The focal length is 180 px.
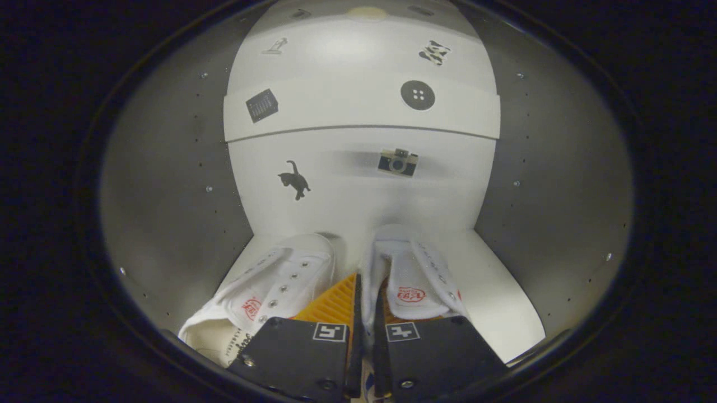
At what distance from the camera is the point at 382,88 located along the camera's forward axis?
147mm

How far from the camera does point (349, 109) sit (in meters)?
0.158

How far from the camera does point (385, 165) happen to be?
192 millimetres

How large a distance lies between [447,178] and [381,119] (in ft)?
0.365

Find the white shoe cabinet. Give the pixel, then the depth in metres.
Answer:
(358,196), 0.210 metres

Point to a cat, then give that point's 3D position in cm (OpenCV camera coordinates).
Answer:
(294,180), at (-8.1, -3.1, 19.7)

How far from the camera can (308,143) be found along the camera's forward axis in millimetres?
175

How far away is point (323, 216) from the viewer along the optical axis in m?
0.224

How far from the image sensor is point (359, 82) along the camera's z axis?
0.143 metres

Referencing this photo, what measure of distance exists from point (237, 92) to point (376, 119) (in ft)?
0.582

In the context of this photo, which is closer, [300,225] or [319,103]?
[319,103]

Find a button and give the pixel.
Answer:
(418,95)

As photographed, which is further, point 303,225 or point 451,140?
point 303,225

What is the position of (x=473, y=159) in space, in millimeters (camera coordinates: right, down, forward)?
(137, -63, 189)

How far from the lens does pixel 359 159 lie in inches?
7.37

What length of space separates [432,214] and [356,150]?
0.136 m

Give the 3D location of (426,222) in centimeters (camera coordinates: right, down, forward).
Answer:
(8.5, 2.9, 23.4)

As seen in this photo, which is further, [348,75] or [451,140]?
[451,140]

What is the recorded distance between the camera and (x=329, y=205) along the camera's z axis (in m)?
0.216

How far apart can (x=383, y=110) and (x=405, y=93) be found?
1.37 inches
